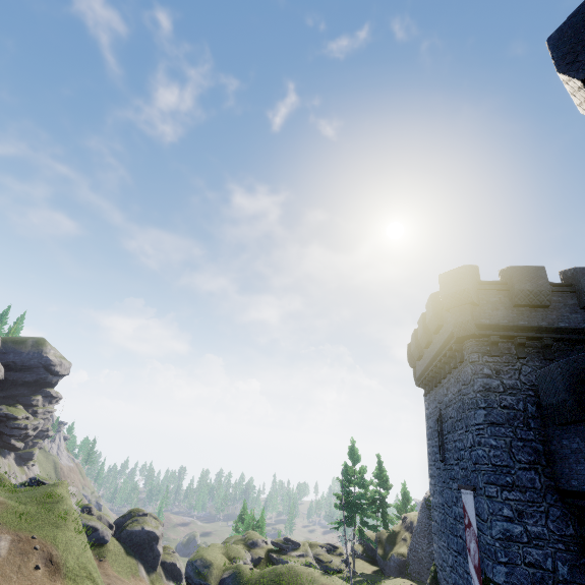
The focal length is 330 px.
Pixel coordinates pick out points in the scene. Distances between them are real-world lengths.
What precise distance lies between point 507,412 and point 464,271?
602 cm

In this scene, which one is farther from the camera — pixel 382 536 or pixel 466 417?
pixel 382 536

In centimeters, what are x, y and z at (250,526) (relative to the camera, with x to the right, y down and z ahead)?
(-745, 4252, 5781)

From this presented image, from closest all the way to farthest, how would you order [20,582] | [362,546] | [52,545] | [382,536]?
[20,582]
[52,545]
[382,536]
[362,546]

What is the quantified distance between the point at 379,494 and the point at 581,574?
1376 inches

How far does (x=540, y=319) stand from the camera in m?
13.4

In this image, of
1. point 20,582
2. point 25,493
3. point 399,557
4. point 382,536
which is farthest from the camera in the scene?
point 382,536

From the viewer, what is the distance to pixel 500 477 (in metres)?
11.5

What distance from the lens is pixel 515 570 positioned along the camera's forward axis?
33.6ft

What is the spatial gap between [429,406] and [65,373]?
8420cm

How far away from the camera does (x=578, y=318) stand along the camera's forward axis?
13.2 metres

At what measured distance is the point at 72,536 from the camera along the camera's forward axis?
18166mm

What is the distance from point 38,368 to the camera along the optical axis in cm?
6974

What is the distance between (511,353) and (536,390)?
5.27ft

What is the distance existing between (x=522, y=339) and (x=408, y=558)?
32.4 meters

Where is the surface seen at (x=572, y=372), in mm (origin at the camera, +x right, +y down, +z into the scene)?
(9082, 2632, 10358)

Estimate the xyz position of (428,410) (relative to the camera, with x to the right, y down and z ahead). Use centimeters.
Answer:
(884, 768, 2070)

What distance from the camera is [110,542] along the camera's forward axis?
3355cm

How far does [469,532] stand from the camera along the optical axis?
41.3 ft

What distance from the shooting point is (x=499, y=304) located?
14.0 m

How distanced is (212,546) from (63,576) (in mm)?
17160

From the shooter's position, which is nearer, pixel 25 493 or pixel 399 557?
pixel 25 493

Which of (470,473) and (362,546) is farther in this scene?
(362,546)
